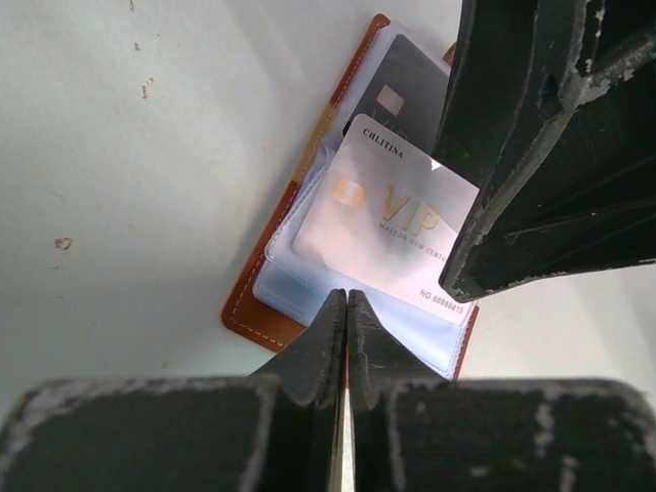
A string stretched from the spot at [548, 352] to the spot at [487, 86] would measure 149 mm.
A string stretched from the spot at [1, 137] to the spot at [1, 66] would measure 22 mm.
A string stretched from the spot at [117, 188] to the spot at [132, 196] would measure 5 mm.
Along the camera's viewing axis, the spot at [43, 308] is 128 mm out.
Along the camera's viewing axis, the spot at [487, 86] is 145 mm out.
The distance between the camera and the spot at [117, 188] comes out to 142 mm.
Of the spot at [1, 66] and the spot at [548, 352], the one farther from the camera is the spot at [548, 352].
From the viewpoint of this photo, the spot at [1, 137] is 131 mm away.
